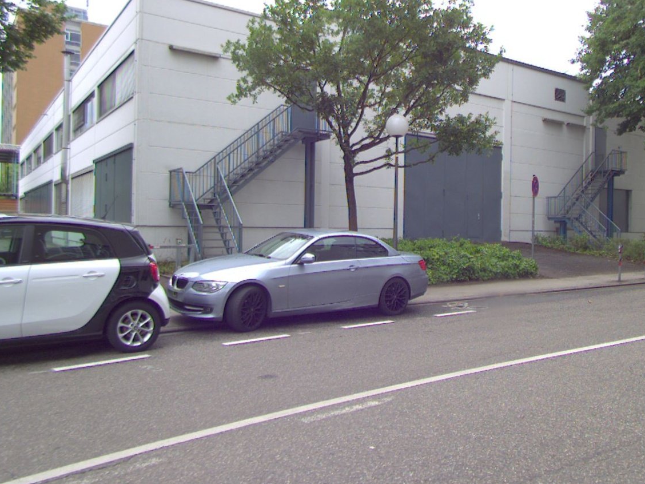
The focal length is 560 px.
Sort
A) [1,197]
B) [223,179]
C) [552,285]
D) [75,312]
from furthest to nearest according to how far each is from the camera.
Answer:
[1,197] → [223,179] → [552,285] → [75,312]

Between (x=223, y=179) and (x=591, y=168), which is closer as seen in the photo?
(x=223, y=179)

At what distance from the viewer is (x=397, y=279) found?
9877 millimetres

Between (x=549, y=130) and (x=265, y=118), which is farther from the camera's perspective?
(x=549, y=130)

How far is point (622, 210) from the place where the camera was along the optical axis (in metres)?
30.6

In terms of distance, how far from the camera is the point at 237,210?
60.2ft

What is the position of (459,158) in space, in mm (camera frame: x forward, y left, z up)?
(23833, -5921, 3456)

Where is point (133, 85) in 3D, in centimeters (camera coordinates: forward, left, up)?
(1647, 545, 436)

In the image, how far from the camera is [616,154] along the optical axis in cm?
2980

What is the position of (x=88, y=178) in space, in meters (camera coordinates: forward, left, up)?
(22.36, 9.06, 2.37)

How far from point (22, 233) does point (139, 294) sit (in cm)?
143

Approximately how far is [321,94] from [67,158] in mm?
18303

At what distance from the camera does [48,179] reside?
107ft

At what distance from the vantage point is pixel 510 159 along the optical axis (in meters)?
25.5

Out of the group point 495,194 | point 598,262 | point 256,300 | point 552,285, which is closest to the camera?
point 256,300

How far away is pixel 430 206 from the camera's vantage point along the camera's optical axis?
908 inches

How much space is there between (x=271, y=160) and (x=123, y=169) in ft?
15.1

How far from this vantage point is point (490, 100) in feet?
80.7

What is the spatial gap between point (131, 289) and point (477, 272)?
9932 mm

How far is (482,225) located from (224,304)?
18844mm

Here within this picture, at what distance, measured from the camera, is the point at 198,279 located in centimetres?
811

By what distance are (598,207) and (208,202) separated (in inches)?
868

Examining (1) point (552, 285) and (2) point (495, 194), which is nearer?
(1) point (552, 285)
